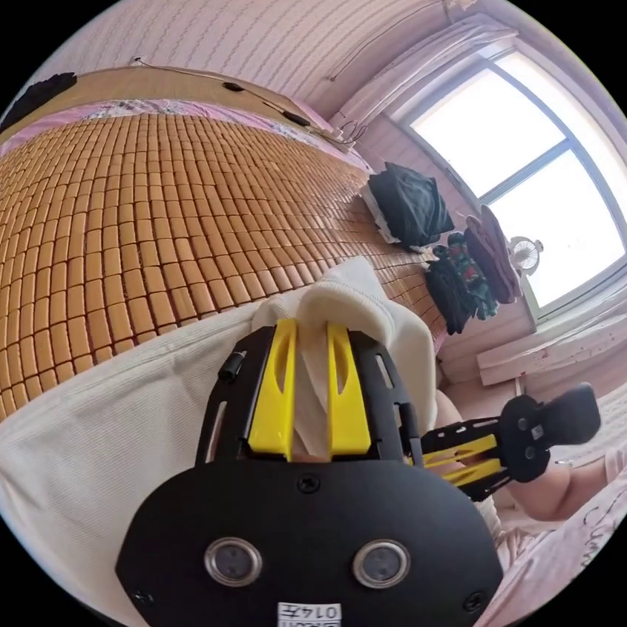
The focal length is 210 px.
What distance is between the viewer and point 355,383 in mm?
81

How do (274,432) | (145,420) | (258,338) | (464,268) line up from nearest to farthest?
(274,432)
(258,338)
(145,420)
(464,268)

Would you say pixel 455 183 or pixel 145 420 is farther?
pixel 455 183

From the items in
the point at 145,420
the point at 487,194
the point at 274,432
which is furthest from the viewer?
the point at 487,194

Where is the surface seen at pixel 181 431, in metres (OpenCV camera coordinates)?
(-0.118, 0.103, 0.146)

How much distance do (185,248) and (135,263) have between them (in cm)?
7.0

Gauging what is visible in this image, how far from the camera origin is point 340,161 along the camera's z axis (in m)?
0.813

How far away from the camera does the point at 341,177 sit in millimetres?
694

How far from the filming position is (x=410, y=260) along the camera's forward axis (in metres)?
0.697

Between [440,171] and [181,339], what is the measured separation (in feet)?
6.273

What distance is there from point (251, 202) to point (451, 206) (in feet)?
5.236

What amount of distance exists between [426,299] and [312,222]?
451 millimetres

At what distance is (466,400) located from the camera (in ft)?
4.291

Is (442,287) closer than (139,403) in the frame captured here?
No

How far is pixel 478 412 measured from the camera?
109.6 cm

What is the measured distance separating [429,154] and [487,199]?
57.9 centimetres

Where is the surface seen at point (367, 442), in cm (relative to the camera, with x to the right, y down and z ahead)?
(1.8, 4.2, 6.0)

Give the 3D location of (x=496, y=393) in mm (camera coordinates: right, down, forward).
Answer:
(1360, 586, 1125)

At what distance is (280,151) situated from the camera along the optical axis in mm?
522

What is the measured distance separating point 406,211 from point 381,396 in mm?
643

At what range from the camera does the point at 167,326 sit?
0.191m

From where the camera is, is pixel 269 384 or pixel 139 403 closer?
pixel 269 384

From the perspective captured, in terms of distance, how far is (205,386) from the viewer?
0.582 feet
